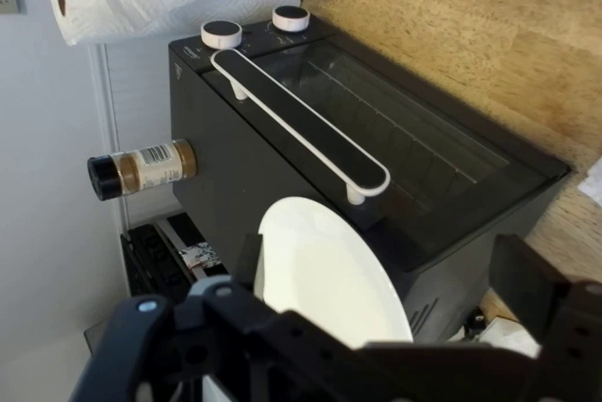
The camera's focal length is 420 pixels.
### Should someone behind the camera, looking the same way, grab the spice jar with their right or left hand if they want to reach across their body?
right

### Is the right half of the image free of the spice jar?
yes

